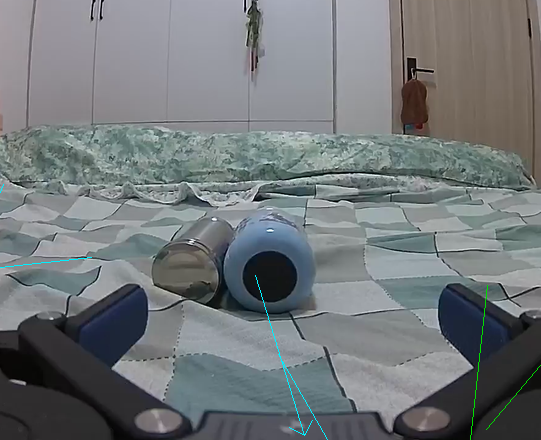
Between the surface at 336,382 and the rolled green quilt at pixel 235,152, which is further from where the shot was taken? the rolled green quilt at pixel 235,152
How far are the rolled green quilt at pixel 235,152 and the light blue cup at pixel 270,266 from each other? 2.8 feet
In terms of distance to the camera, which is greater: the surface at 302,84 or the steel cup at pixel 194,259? the surface at 302,84
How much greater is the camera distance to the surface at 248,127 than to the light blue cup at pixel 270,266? 6.3 feet
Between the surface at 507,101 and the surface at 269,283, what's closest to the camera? the surface at 269,283
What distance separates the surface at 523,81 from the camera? 7.3 feet
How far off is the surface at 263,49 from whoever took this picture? 7.4 feet
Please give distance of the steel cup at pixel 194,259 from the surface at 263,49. 6.8 feet
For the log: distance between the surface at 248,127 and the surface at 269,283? 6.6 feet
